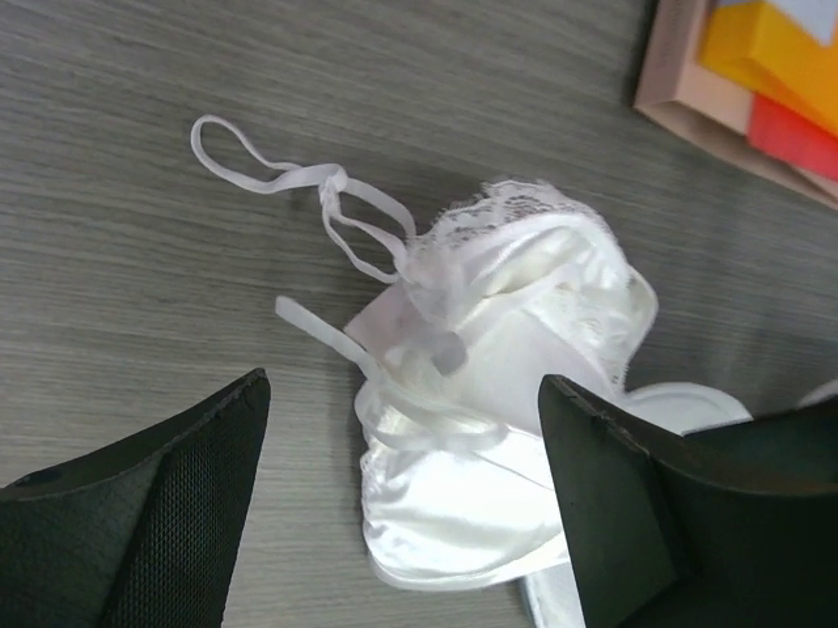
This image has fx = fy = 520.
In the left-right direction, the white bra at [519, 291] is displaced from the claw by 4.2 cm to the right.
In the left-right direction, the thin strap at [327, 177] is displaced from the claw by 3.3 cm to the left.
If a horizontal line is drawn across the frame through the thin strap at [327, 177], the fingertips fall below it.
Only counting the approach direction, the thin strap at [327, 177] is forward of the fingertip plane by 9.5 cm.
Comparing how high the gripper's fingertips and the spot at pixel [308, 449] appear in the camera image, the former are higher.
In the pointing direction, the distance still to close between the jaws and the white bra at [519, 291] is 5.4 cm.
